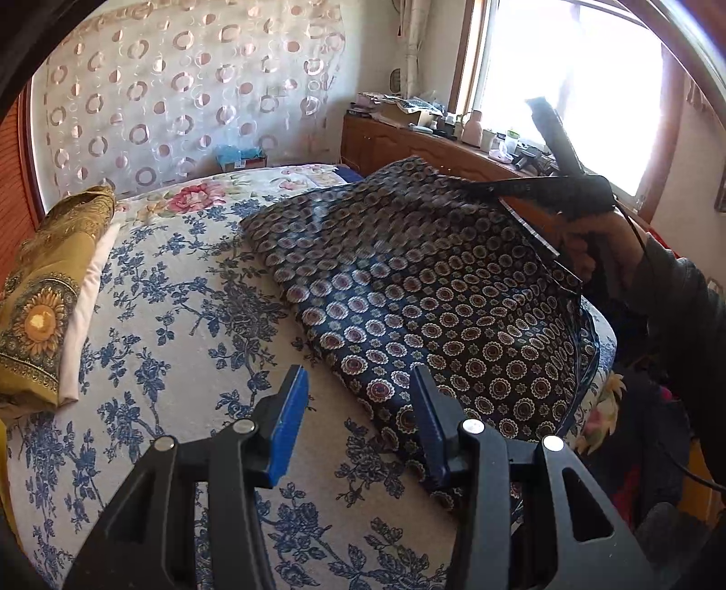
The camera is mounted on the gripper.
Where in the image do you see the dark navy medallion-print garment, and how far from the camera (in millimetres)?
column 431, row 309, 221 mm
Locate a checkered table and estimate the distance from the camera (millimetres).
The camera can't see the checkered table from here.
So which is further, the surface at column 498, row 247 or the surface at column 294, row 72? Use a full sentence.
Of the pair the surface at column 498, row 247 and the surface at column 294, row 72, the one farther out is the surface at column 294, row 72.
Locate the bed with one point.
column 182, row 282
Which is closer: the surface at column 406, row 94, the surface at column 230, row 91? Use a full sentence.
The nearer to the camera, of the surface at column 406, row 94 and the surface at column 230, row 91, is the surface at column 230, row 91.
